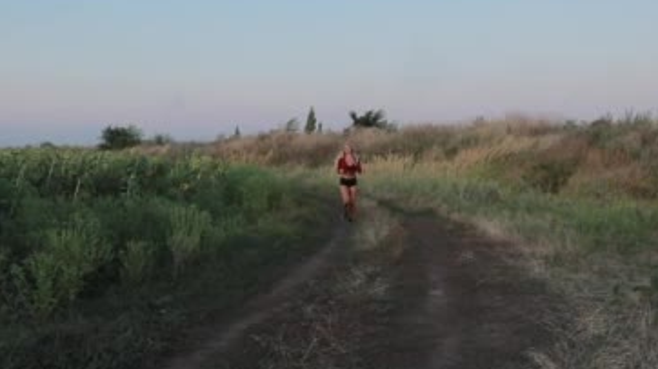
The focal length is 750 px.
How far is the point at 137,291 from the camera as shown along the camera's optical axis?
7.18m

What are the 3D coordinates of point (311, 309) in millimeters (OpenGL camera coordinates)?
(-167, -1181, -7023)

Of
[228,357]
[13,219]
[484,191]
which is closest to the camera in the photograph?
[228,357]

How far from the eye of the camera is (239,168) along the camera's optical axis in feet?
69.5

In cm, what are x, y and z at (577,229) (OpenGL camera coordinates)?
(372, -69, -1167)

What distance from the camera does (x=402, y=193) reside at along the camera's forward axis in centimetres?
2009

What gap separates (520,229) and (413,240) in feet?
5.40

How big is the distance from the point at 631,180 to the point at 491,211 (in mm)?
4878

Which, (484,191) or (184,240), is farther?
(484,191)

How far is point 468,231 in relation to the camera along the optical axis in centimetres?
1292

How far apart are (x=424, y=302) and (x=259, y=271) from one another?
7.35 ft

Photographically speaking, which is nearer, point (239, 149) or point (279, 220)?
point (279, 220)

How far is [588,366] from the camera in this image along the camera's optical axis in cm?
521

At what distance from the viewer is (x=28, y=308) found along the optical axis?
583cm

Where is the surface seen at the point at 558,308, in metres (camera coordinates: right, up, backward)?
(2.10, -1.14, -7.08)

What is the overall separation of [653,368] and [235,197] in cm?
1118

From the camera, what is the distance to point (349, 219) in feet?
49.9

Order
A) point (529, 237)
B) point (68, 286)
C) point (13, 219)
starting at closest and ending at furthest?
point (68, 286), point (13, 219), point (529, 237)

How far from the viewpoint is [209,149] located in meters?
42.6

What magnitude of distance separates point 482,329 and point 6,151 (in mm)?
10777

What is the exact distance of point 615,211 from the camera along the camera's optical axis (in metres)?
13.0

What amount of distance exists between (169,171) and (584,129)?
15.5 metres

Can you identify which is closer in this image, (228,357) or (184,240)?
(228,357)
